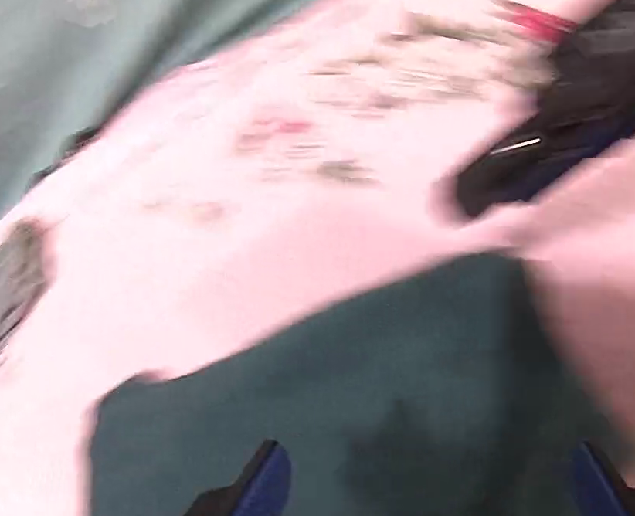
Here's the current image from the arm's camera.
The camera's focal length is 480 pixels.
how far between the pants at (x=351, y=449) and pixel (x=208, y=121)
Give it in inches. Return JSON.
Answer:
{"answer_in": 14.9}
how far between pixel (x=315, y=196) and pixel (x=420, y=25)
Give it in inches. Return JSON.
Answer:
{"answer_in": 9.4}
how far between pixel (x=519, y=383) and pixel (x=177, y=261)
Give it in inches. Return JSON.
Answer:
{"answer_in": 10.6}
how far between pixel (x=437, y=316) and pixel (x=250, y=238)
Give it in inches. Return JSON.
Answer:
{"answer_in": 6.3}
